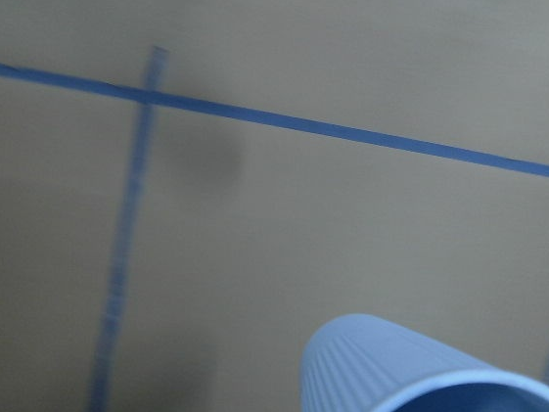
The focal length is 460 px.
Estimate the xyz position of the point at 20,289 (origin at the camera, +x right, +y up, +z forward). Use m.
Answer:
(-0.202, -0.066, 0.363)

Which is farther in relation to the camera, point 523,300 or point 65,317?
point 523,300

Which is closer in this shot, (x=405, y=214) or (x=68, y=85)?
(x=68, y=85)

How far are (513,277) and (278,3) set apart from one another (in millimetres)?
305

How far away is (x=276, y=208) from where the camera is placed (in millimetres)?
372

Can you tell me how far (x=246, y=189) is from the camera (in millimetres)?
368

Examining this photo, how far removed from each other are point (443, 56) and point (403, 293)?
0.653 ft

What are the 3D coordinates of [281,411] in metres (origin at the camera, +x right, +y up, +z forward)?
(0.006, -0.180, 0.396)

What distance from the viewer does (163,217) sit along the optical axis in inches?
14.37

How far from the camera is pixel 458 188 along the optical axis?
384 mm

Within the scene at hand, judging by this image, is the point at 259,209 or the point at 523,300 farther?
the point at 523,300

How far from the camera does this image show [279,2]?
1.151ft

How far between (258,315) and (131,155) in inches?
6.56

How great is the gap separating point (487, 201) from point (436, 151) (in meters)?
0.064

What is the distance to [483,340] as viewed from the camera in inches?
15.91

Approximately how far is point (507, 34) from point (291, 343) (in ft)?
1.024

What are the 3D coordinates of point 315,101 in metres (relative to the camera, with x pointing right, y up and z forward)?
(0.033, 0.083, 0.363)

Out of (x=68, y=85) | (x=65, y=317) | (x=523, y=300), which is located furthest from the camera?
(x=523, y=300)

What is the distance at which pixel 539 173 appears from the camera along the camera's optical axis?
0.388 meters

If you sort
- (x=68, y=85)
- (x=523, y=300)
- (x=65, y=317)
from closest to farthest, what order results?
(x=68, y=85)
(x=65, y=317)
(x=523, y=300)

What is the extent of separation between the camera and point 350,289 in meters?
0.387

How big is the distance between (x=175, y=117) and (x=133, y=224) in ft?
0.298

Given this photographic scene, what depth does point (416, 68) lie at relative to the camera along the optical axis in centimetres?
36.7
